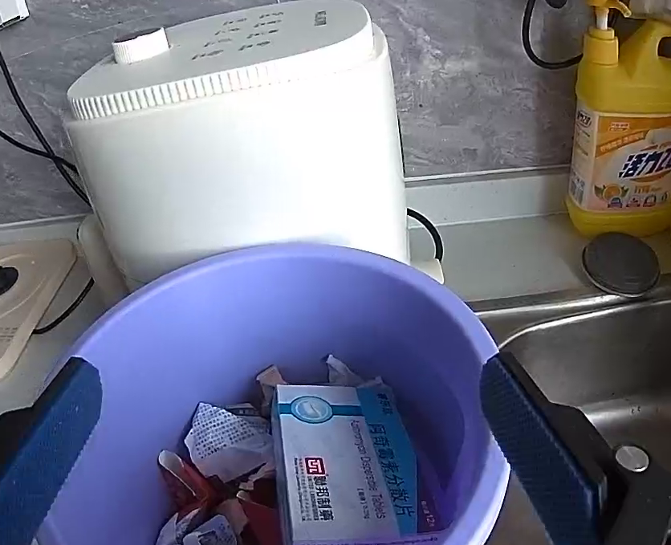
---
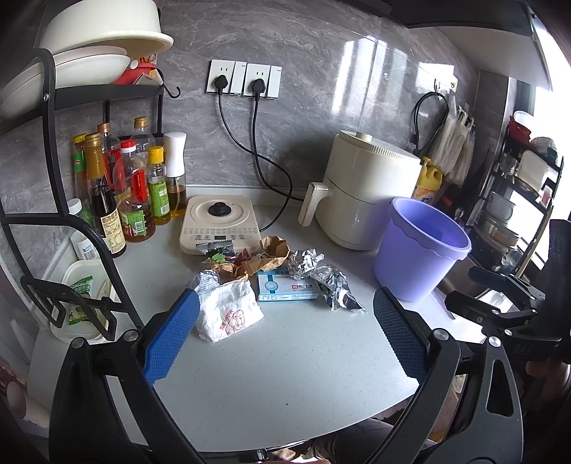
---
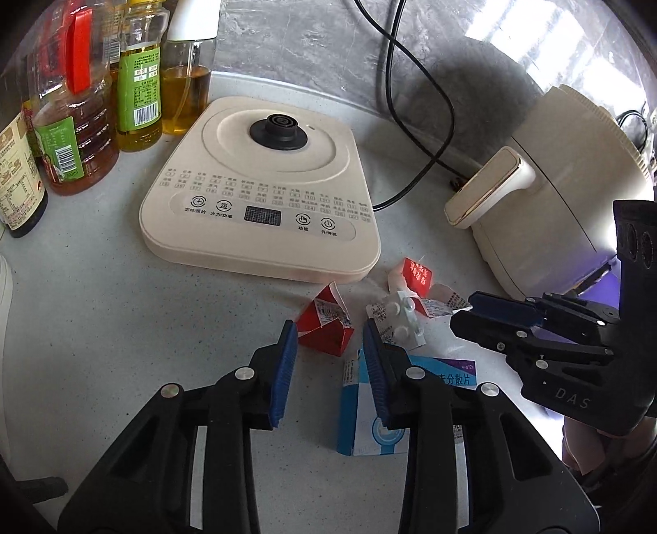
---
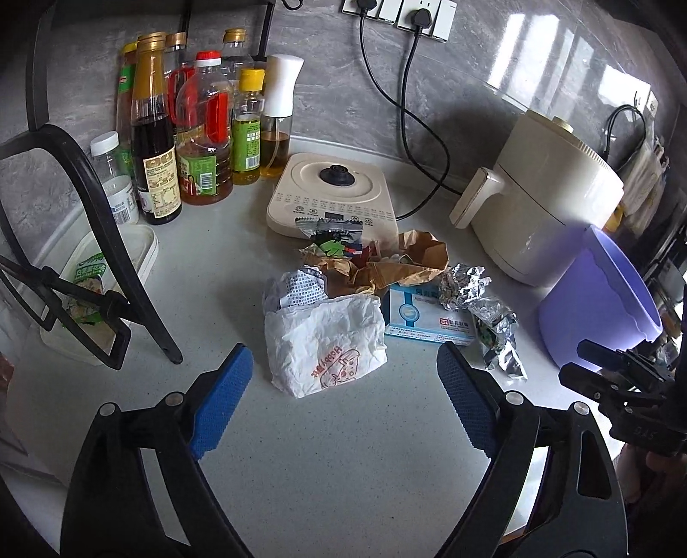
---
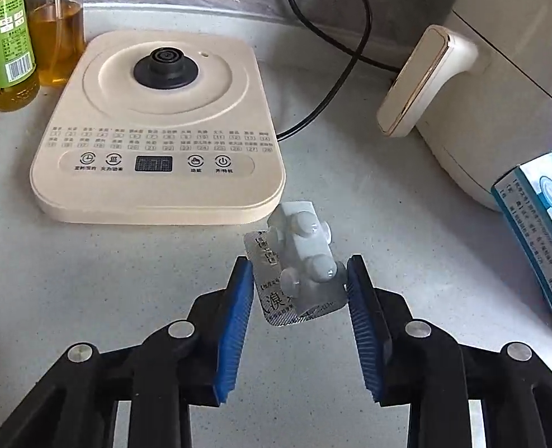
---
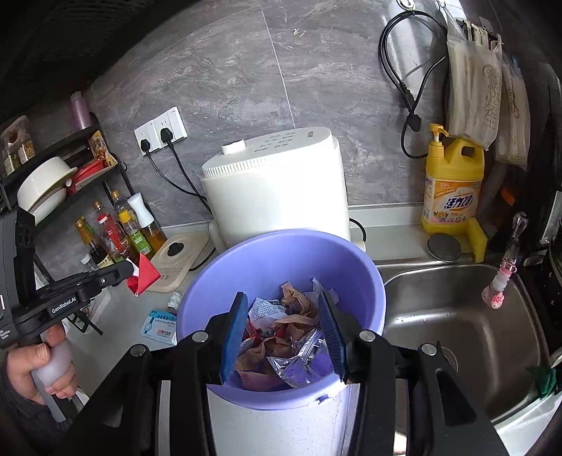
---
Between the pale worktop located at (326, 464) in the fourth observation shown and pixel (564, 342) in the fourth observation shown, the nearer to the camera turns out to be the pale worktop located at (326, 464) in the fourth observation shown.
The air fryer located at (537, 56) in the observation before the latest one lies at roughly 7.3 inches from the camera.
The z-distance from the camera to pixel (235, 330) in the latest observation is 3.5 inches.
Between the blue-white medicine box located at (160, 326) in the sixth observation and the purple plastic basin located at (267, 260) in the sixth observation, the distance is 11.2 inches.
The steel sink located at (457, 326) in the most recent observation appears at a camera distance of 14.0 inches.
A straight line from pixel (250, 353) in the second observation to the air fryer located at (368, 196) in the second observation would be 14.6 inches long.
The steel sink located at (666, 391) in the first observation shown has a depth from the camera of 17.8 inches.
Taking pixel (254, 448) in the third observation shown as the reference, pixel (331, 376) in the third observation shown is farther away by 1.6 inches.
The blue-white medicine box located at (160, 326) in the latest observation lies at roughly 14.2 inches from the camera.
